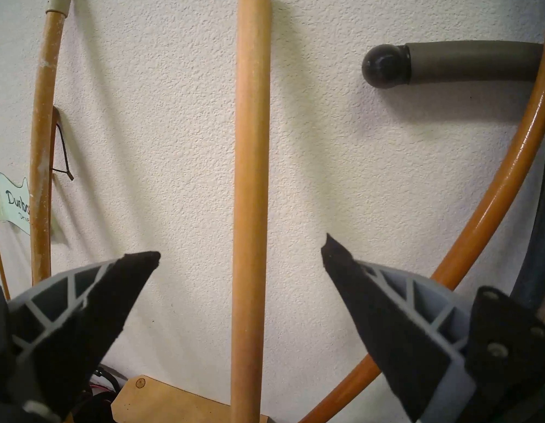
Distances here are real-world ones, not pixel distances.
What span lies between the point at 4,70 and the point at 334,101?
562 mm

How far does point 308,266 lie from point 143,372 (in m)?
0.600

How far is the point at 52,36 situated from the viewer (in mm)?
242

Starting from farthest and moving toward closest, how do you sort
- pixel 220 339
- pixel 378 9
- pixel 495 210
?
pixel 220 339 > pixel 378 9 > pixel 495 210

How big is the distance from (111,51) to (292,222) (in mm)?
320

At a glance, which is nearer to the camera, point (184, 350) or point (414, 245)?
point (414, 245)

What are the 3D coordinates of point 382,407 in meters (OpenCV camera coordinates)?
(0.213, 0.369, 0.475)

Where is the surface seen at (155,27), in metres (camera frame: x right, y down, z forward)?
(-0.132, -0.211, 0.260)

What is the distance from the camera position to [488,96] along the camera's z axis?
0.227 m

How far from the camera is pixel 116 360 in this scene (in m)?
0.672

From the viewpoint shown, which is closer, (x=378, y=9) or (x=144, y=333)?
(x=378, y=9)

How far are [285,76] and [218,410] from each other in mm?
707

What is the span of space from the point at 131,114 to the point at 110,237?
23.4 cm

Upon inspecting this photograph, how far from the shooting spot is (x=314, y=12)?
8.95 inches

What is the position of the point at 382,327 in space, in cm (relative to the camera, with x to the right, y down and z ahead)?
(3.3, 3.4, 8.0)

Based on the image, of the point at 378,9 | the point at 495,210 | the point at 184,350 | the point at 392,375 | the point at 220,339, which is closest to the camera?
the point at 392,375

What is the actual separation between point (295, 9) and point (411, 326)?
274mm

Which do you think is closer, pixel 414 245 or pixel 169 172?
pixel 414 245

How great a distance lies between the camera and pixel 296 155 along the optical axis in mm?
297

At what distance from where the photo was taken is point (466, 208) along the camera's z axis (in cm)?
28.1

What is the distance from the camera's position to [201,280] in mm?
422

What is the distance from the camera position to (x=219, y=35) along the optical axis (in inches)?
9.98

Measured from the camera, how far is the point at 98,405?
64.8 cm
